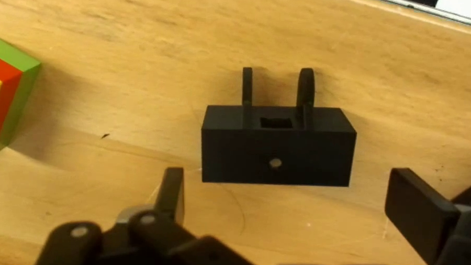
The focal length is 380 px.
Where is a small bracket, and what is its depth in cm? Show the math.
Position in the image: (269, 144)
Opposite edges: (203, 123), (353, 128)
Size in the image = √((353 − 203)² + (128 − 123)²) = 150 px
True size ≈ 7.5 cm
Distance from the camera = focal length × true size ÷ size in the image = 380 × 7.5 ÷ 150 = 19.0 cm
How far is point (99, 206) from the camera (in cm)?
25.5
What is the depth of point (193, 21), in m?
0.205
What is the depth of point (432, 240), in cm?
12.9
